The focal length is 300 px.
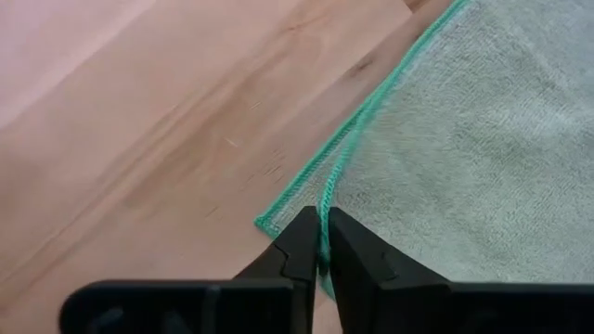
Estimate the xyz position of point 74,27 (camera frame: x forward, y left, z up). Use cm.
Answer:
(14.5, 11.0, 6.9)

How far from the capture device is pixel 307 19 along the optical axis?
0.156 meters

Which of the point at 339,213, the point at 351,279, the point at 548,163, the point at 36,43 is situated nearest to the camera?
the point at 351,279

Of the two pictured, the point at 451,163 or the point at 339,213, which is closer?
the point at 339,213

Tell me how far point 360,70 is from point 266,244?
0.105 metres

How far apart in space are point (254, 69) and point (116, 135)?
0.077m

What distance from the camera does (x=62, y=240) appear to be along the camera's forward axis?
14.7 centimetres

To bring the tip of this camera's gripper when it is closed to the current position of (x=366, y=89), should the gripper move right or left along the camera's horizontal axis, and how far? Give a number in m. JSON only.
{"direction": "right", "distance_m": 0.026}

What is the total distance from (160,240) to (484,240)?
178 mm

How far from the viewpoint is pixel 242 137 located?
155 millimetres

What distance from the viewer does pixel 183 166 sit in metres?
0.152

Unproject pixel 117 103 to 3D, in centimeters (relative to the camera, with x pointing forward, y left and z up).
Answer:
(14.8, 9.0, 3.3)

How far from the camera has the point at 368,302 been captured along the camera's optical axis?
6.1cm

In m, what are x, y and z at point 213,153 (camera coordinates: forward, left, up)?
(0.154, 0.044, 0.008)

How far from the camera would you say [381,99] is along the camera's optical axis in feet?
0.531

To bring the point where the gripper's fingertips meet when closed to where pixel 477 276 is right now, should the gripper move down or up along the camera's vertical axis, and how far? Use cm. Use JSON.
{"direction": "down", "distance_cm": 4.3}

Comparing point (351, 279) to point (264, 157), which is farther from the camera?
point (264, 157)

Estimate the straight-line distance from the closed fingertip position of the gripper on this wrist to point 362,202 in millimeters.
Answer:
58

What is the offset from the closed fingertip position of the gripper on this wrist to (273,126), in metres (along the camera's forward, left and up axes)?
(0.047, 0.024, 0.041)

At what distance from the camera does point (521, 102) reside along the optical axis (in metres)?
0.171

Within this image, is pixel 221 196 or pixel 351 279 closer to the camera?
pixel 351 279

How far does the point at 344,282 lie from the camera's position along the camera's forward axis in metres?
0.077

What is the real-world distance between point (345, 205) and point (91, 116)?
0.136 metres

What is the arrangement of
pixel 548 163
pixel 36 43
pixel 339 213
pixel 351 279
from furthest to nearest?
pixel 548 163 → pixel 36 43 → pixel 339 213 → pixel 351 279

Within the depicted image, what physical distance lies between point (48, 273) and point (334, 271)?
149 mm

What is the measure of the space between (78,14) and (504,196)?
0.245m

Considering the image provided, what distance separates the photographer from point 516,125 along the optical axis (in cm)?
17.1
